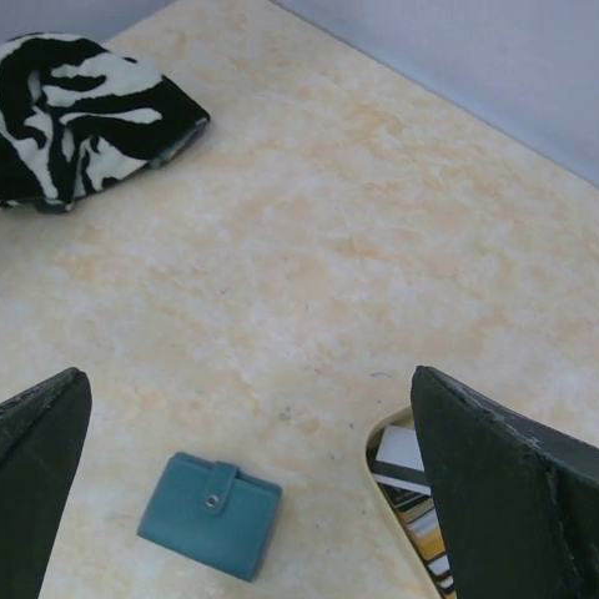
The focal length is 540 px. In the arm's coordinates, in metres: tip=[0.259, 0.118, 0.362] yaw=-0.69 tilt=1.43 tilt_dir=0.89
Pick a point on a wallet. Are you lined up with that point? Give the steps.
Wallet: at (207, 521)
Where the gripper would land if lowered straight down: (295, 553)
Error right in the image ~ -0.072 m
Error up in the image ~ 0.024 m
Image right, in the arm's axes = (cos(yaw), sin(yaw)) = (cos(-0.69), sin(-0.69)) = (0.771, -0.637)
Image up, in the arm's axes = (-sin(yaw), cos(yaw)) = (0.637, 0.771)
Move = error right * image right + error up * image up = -0.072 * (0.771, -0.637) + 0.024 * (0.637, 0.771) = (-0.040, 0.064) m
New position = tip + move = (0.259, 0.118) + (-0.040, 0.064) = (0.219, 0.182) m
Distance to move = sqrt((-0.040)**2 + 0.064**2) = 0.075 m
Lined up (within 0.02 m)? 0.075 >= 0.02, so no
